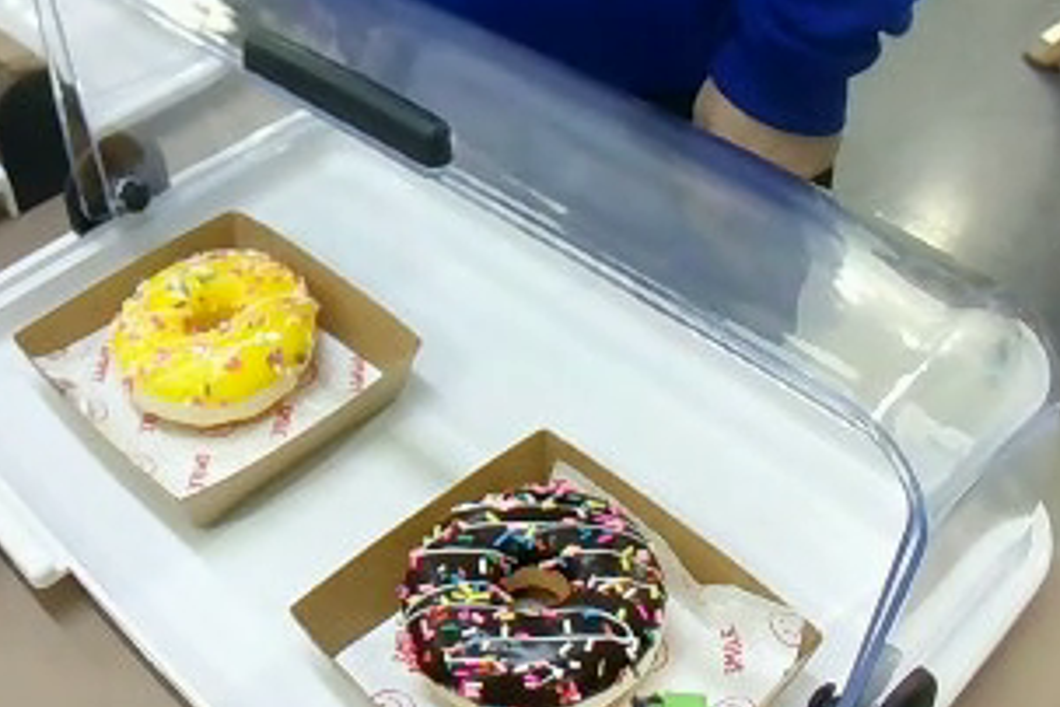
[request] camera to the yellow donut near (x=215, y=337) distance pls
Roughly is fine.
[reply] It's 54 centimeters away.
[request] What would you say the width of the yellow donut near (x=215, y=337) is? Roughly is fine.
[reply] It measures about 9 centimeters.
